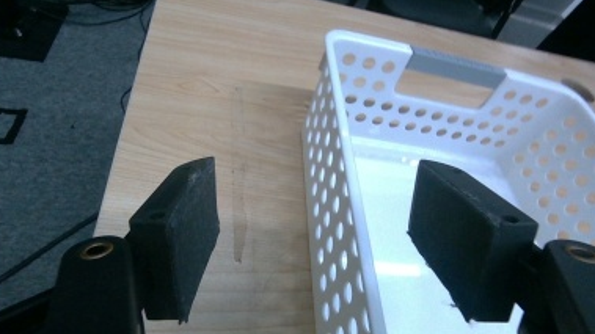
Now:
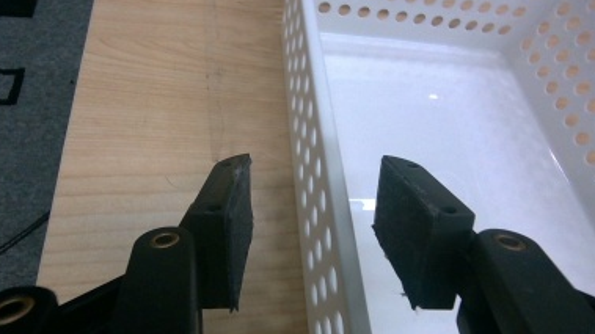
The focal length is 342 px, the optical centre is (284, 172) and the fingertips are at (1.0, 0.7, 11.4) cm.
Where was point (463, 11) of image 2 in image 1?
[465, 127]
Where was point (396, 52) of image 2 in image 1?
[403, 155]
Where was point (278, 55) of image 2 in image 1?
[298, 153]
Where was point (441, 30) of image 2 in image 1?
[444, 140]
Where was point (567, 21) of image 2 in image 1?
[555, 146]
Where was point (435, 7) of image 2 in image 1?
[441, 121]
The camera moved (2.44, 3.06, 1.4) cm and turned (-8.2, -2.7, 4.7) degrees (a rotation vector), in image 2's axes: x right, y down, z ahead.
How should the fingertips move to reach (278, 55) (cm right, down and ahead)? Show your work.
Same point in image 1: (298, 153)
Lens distortion: small
Without the rotation = (298, 153) rotated by (8.2, 2.7, -4.7) degrees = (311, 101)
Shift in y = 101 - 55 = 46 px
Pixels from centre = 101 - 172 = -71 px
Depth = (focal length * move down - pixels from centre * move ahead) / shift = (342 * 3.06 - (-71) * 1.4) / 46 = (1046.52 - (-99.4)) / 46 = 1145.92 / 46 = 24.9 cm
Right of the camera = (x - centre x) * depth / focal length = (278 - 284) * 24.9 / 342 = -0.4 cm
Down from the camera = (y - centre y) * depth / focal length = (55 - 172) * 24.9 / 342 = -8.5 cm
From the fingertips = (right, down, depth) - fingertips = (-0.4, -8.5, 24.9) - (1.0, 0.7, 11.4) = (-1.4, -9.2, 13.5) cm
Between the fingers? no
